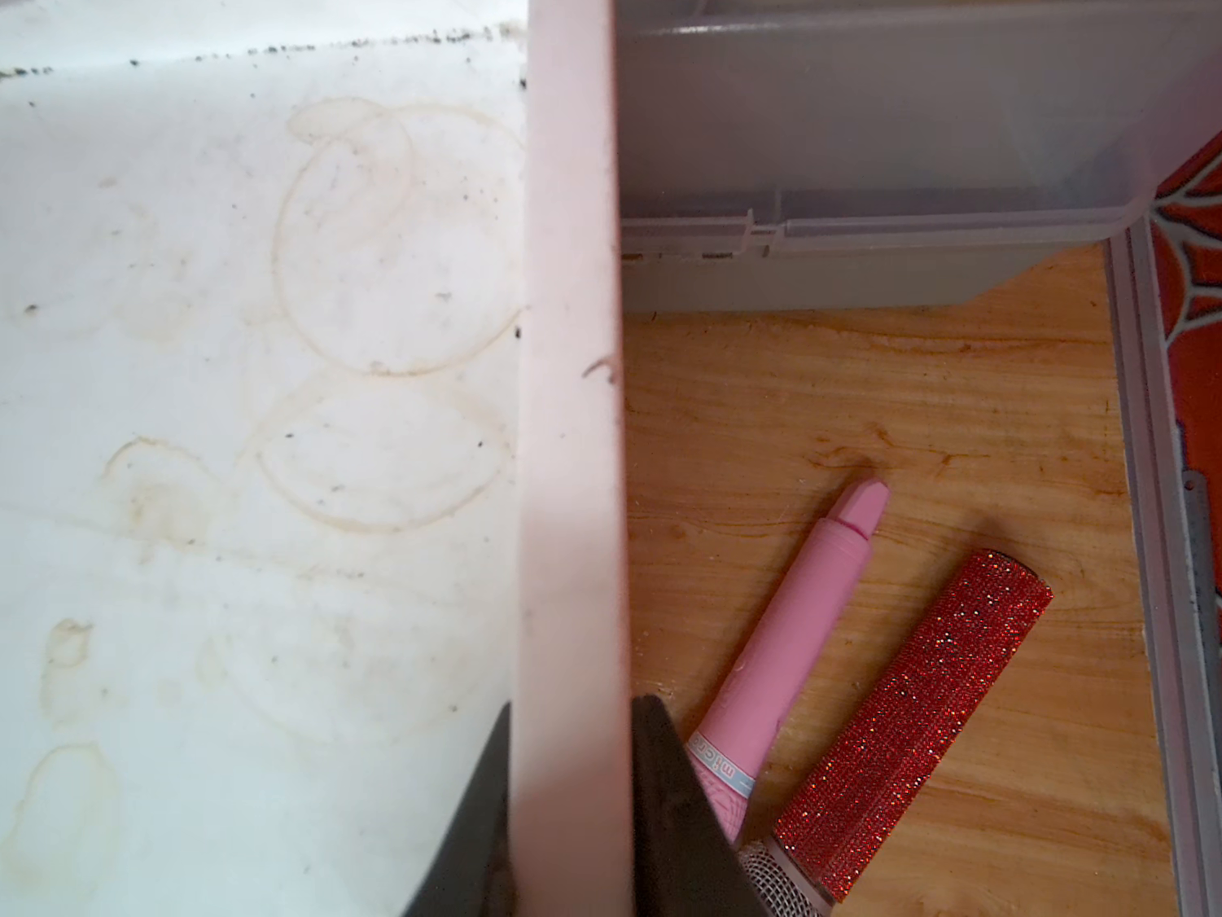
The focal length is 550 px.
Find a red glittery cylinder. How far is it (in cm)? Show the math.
Position in the image: (850, 803)
Edges: (802, 871), (1016, 562)
Apparent span = √((1016 - 802)² + (871 - 562)²) = 376 px
Physical span ≈ 18.3 cm
Depth = focal length · physical span / apparent span = 550 · 18.3 / 376 = 26.8 cm
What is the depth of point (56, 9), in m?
0.133
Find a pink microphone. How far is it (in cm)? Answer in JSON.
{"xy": [730, 742], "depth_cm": 28.1}
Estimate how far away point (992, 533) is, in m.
0.325
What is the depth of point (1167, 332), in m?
0.385
